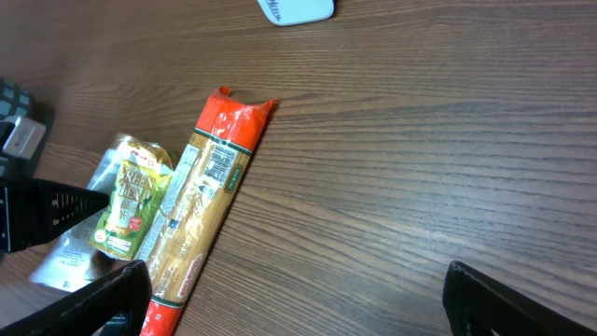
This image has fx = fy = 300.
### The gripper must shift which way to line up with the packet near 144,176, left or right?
Left

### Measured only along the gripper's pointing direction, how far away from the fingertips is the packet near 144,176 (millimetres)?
~245 millimetres

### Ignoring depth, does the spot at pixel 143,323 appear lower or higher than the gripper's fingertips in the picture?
Lower

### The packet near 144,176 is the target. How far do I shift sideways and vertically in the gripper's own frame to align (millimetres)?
Left: 181 millimetres, down: 88 millimetres

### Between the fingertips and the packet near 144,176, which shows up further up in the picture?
The packet near 144,176

